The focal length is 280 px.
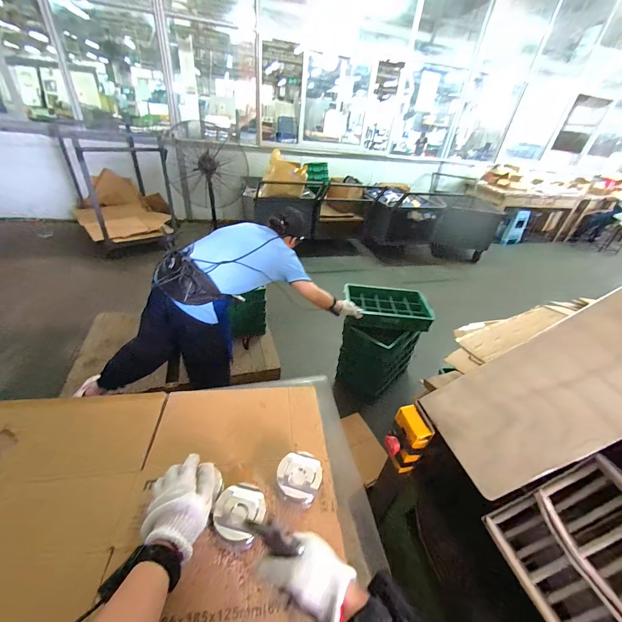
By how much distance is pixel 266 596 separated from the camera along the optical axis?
42.6 cm

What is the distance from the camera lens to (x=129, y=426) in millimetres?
720

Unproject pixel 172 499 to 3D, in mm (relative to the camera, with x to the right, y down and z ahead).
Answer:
(-215, 293, 439)

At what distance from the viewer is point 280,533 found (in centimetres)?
35.9

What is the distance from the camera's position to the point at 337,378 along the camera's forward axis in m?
1.86

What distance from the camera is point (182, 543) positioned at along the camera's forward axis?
0.40 meters

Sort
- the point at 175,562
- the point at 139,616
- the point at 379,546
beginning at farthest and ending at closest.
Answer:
the point at 379,546
the point at 175,562
the point at 139,616

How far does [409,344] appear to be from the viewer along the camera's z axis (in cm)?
180.3

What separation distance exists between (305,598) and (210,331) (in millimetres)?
1260

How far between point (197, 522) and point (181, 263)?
0.82 meters

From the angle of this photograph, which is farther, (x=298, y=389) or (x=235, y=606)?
(x=298, y=389)

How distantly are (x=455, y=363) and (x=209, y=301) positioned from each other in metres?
1.28

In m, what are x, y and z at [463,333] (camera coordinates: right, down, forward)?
(0.857, 0.126, 1.587)

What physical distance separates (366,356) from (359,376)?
0.14 meters

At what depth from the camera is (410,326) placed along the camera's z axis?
1.63m

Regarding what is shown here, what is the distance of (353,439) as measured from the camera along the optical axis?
165.9cm

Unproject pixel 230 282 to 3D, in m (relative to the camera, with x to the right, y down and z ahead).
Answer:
(-0.324, -0.115, 1.142)

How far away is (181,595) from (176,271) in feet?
2.80

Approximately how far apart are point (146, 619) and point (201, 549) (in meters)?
0.13

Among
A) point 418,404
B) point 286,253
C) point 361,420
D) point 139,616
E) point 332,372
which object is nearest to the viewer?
point 139,616

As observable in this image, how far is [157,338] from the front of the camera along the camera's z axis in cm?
136.9

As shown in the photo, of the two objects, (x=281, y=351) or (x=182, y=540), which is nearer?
(x=182, y=540)

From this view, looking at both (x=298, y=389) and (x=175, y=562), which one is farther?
(x=298, y=389)
